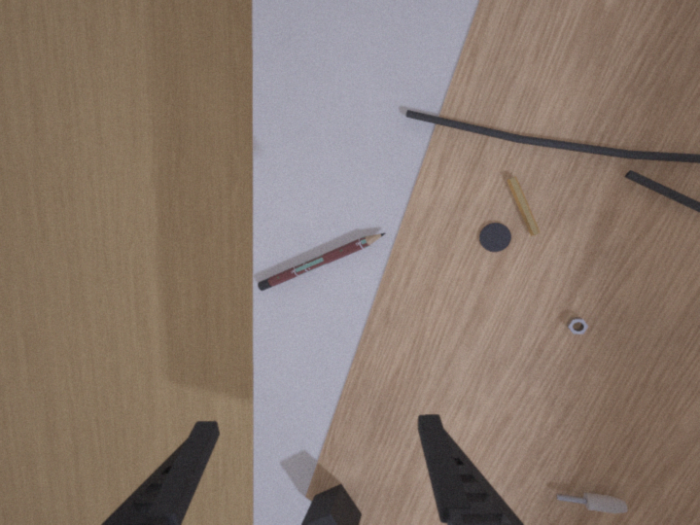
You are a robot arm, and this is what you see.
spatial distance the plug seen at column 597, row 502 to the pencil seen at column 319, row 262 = 0.250 m
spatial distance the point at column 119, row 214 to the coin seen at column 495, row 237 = 1.335 m
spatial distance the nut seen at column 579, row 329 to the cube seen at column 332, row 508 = 0.228 m
